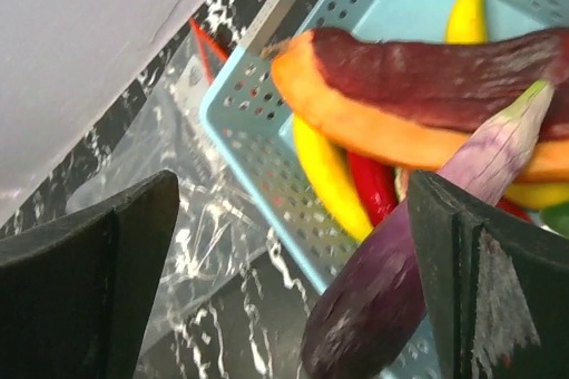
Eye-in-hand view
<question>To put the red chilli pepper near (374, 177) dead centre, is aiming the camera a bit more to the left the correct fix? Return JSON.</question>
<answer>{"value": "no"}</answer>
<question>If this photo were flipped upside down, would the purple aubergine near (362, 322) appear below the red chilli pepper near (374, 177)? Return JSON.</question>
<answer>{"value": "no"}</answer>
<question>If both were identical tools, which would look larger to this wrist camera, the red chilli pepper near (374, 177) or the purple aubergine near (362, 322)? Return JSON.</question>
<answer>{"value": "the purple aubergine"}</answer>
